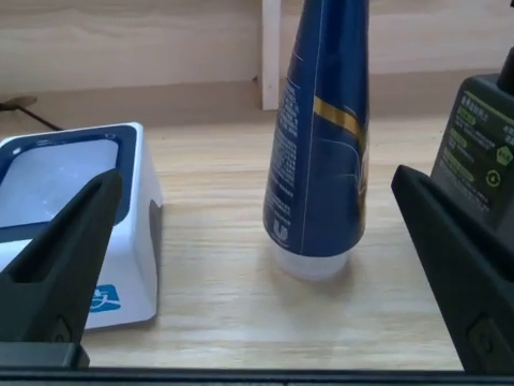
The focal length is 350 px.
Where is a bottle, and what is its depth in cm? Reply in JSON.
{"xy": [493, 150], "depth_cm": 16.5}
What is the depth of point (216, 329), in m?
0.188
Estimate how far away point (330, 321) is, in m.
0.187
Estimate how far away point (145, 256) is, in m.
0.183
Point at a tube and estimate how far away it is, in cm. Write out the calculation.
Location: (322, 139)
Endpoints: (274, 136), (367, 141)
Span in the image = √((367 - 274)² + (141 - 136)²) = 93 px
Physical span ≈ 4.0 cm
Distance = focal length × physical span / span in the image = 350 × 4.0 / 93 = 15.1 cm
